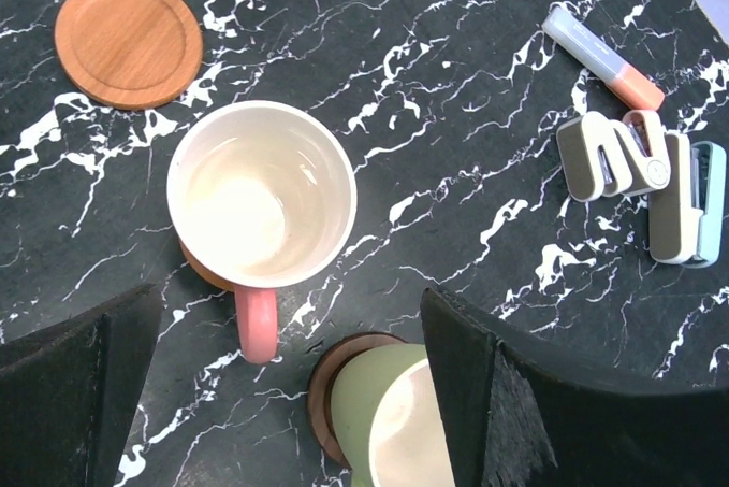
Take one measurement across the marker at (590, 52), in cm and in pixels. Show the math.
Physical size ≈ 11.6 cm
Endpoints: (548, 16), (656, 108)
Apparent size = sqrt((656 - 548)^2 + (108 - 16)^2) = 142 px
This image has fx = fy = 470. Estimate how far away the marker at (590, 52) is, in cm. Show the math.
Distance from the camera = focal length * physical size / apparent size = 470 * 11.6 / 142 = 38.4 cm
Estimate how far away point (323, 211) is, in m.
0.238
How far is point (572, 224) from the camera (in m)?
0.365
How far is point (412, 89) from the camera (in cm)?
34.7
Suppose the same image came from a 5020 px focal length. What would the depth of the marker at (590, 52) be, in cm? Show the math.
Distance from the camera = focal length * physical size / apparent size = 5020 * 11.6 / 142 = 410.1 cm
